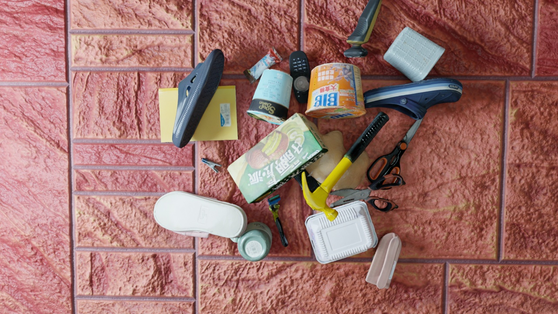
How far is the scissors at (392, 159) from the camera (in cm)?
105.8
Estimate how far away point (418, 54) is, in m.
0.960
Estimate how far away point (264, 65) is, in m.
1.032
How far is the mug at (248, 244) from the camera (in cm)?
103.3
